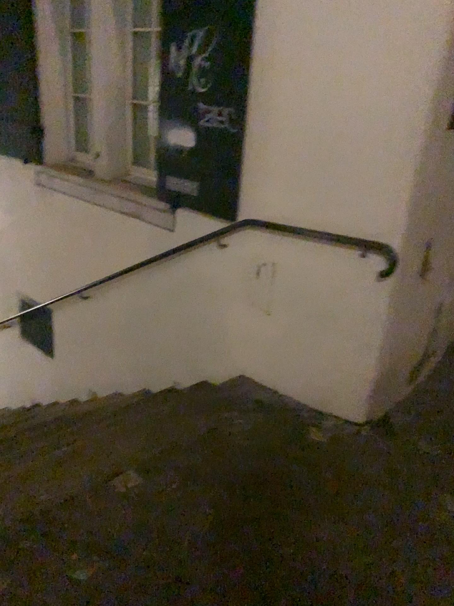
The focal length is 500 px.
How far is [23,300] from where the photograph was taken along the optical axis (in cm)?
479

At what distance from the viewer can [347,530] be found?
1741 millimetres

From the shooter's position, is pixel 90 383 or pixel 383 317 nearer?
pixel 383 317

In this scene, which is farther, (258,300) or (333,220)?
(258,300)

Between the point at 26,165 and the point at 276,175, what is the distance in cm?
248

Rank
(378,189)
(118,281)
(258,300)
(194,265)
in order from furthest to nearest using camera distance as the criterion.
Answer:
(118,281) > (194,265) > (258,300) > (378,189)

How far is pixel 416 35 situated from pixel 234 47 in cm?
87

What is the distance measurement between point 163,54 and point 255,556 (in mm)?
2416

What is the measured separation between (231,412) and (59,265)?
230 cm

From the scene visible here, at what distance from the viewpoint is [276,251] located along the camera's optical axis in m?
2.50

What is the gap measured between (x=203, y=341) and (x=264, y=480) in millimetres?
1200

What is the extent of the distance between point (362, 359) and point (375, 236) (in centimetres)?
57

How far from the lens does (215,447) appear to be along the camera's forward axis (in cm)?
217

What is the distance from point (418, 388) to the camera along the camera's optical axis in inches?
102

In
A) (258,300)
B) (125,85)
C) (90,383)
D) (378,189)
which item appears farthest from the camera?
(90,383)

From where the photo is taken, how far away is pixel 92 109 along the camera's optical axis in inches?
146

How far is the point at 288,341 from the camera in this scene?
8.37 ft

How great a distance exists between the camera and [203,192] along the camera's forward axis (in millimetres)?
2693

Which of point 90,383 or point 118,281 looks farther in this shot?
point 90,383

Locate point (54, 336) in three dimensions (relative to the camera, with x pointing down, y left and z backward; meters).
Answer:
(0.35, 1.52, -4.45)

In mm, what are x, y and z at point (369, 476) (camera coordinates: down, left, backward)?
(720, -574, -2018)

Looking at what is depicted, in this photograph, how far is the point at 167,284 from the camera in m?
3.18

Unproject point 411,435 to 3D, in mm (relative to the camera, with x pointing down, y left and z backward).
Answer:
(629, -838, -2270)
